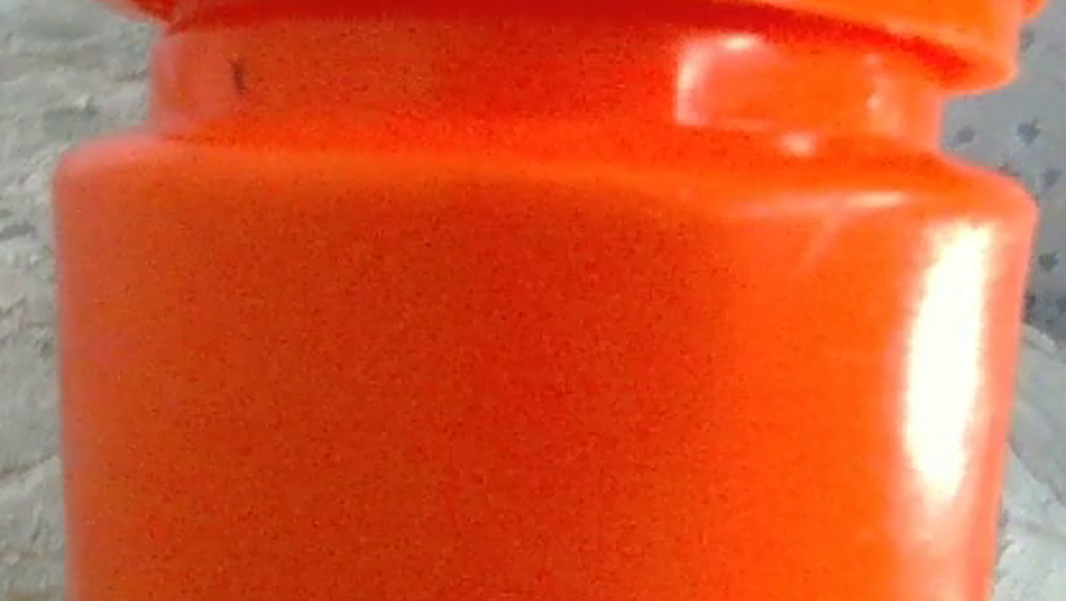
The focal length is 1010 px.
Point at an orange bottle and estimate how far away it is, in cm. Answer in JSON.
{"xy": [538, 292], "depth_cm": 4.4}
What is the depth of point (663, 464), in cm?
4.6
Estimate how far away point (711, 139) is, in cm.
4.9
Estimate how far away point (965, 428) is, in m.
0.051
